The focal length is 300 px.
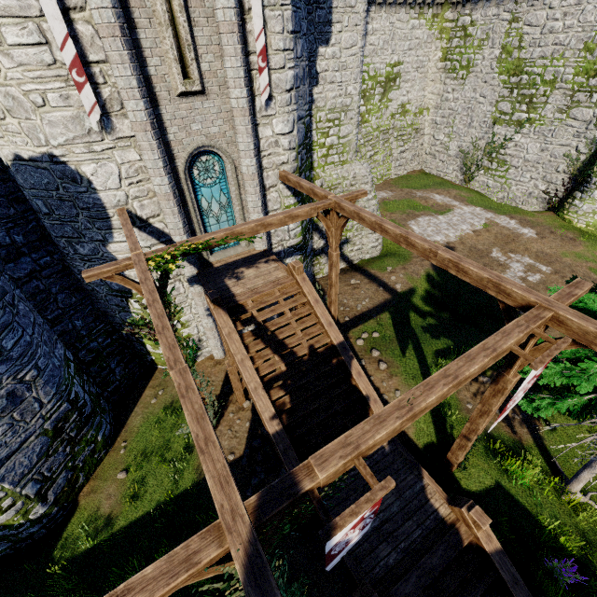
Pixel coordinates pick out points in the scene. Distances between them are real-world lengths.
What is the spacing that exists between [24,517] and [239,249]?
421 inches

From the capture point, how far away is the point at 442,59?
2572 cm

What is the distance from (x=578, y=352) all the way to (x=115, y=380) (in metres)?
15.8

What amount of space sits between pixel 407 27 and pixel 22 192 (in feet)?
92.5

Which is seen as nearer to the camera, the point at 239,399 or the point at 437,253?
the point at 437,253

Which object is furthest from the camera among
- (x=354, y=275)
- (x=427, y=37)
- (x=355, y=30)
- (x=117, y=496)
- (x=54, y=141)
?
(x=427, y=37)

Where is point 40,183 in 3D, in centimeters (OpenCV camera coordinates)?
(-780, -349, 903)

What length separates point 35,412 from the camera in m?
8.57

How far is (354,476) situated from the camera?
8.08 metres

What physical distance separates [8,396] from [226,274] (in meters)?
6.84

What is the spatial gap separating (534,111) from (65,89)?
28.4 meters

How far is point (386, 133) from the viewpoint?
89.0ft

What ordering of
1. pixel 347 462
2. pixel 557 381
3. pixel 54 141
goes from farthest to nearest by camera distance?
pixel 54 141 → pixel 557 381 → pixel 347 462

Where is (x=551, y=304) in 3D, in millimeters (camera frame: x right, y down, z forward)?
(4272, 102, 5035)

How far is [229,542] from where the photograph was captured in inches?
110

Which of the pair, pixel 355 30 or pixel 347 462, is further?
pixel 355 30

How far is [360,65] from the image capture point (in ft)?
47.6

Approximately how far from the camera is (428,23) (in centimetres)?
2402

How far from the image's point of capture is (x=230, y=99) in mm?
9102

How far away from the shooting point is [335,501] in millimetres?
7656

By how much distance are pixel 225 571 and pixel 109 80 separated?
1044 centimetres

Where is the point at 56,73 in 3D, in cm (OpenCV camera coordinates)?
(-582, -542, 718)
